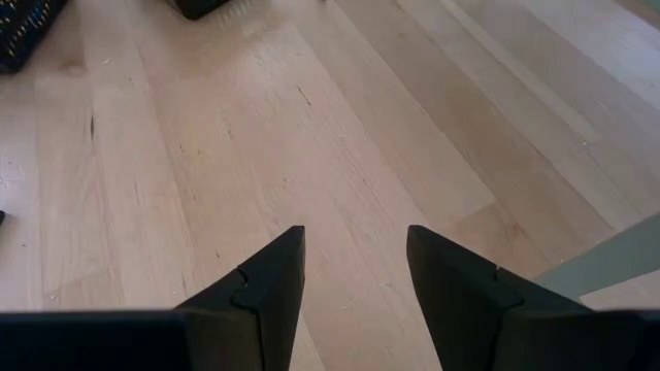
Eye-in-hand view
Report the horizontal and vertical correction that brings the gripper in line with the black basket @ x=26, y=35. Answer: That's 29.2 centimeters left and 7.6 centimeters up.
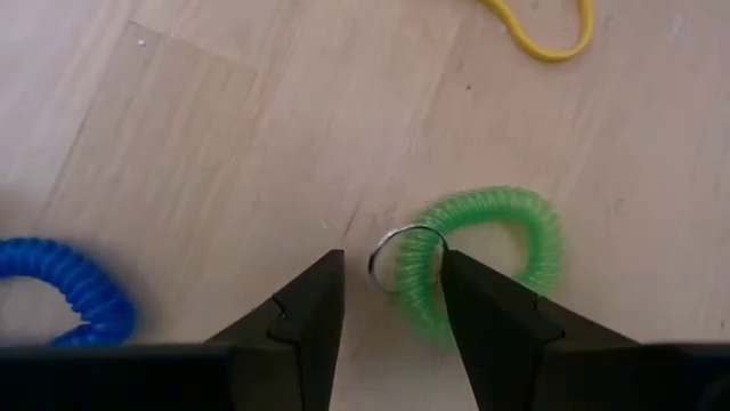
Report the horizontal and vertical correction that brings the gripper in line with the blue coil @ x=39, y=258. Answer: That's 9.3 centimeters left and 1.0 centimeters up.
